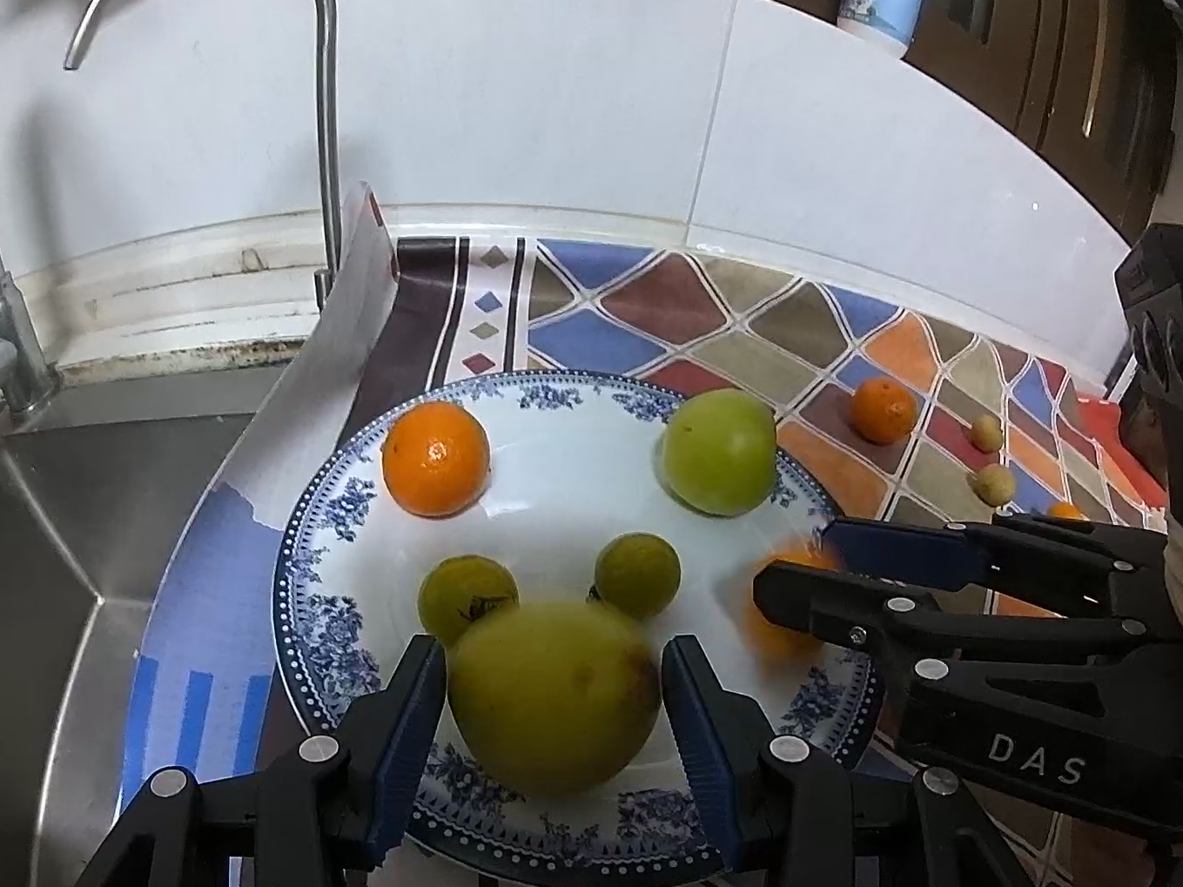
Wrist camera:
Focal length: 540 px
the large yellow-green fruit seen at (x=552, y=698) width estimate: 47 millimetres
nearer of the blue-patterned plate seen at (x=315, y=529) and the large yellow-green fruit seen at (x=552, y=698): The large yellow-green fruit
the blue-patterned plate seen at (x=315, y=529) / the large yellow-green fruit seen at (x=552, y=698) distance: 114 millimetres
